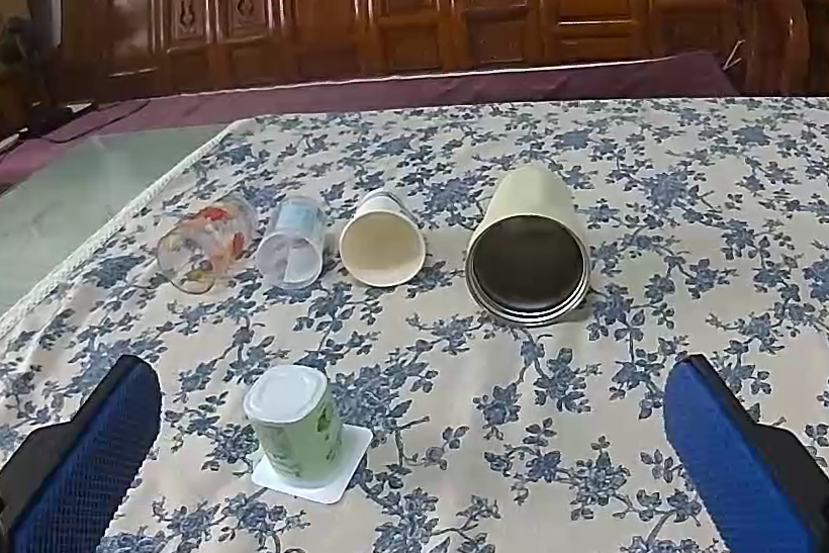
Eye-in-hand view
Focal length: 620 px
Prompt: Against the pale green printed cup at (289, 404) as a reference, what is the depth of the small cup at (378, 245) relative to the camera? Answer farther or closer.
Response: Farther.

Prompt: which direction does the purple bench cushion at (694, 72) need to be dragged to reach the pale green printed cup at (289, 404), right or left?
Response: Left.

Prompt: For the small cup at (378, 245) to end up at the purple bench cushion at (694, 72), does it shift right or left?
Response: Right.

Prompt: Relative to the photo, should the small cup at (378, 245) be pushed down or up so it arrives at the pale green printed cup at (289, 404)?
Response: Down.

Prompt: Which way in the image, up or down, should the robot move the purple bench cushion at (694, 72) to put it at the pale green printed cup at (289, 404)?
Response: Down.

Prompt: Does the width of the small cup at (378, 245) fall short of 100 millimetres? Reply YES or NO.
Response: YES.

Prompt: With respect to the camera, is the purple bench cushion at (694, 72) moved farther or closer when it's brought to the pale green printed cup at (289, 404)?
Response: Closer.

